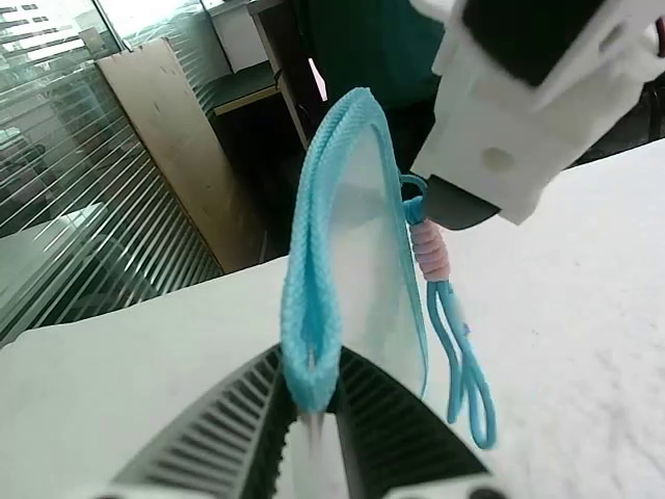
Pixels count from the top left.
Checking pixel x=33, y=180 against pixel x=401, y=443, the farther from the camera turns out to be pixel x=33, y=180.
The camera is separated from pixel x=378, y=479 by 8.7 centimetres.
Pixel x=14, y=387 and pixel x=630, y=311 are 59.1 centimetres apart.
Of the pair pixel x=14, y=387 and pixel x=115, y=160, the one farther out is pixel x=115, y=160.
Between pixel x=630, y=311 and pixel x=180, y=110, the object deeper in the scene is pixel x=180, y=110.
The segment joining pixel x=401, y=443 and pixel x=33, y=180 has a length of 104.6 centimetres.
